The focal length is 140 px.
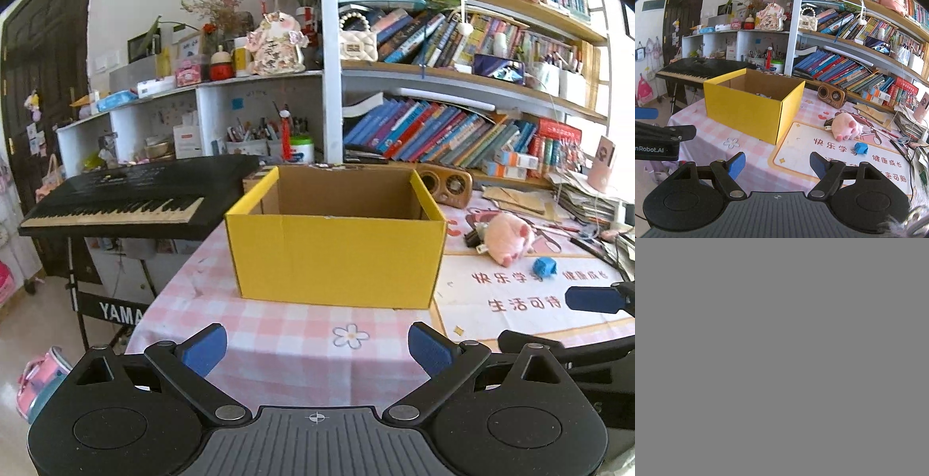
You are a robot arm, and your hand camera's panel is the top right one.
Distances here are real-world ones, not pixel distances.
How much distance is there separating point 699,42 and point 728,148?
1500 millimetres

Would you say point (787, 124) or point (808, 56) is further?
point (808, 56)

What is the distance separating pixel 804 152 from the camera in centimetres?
32.4

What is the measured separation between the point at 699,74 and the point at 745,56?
390 millimetres

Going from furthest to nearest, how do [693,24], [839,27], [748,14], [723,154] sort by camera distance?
[693,24], [748,14], [839,27], [723,154]

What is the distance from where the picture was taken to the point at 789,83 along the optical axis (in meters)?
0.454

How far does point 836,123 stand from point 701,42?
1.588m

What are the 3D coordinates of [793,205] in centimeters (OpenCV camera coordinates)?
(0.7, 3.5, 4.9)

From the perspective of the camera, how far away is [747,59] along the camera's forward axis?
3.102 ft

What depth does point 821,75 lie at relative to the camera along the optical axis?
2.477 feet

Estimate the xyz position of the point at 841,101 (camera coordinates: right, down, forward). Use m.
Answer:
(0.277, -0.089, 0.537)

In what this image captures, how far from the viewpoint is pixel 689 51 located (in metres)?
1.122

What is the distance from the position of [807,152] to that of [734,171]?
9.87 inches

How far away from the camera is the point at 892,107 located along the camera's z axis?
2.051ft

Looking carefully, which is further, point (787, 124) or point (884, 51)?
point (884, 51)

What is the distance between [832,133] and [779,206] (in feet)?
1.301

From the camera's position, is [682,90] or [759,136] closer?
[759,136]

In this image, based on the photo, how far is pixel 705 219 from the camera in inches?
1.44

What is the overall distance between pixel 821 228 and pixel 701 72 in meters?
0.929

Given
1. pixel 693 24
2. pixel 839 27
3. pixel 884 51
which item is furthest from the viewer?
pixel 693 24

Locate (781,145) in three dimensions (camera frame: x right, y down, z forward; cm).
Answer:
(1.2, 5.9, 33.5)

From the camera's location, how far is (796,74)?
765 mm

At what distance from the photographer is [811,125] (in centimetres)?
42.9
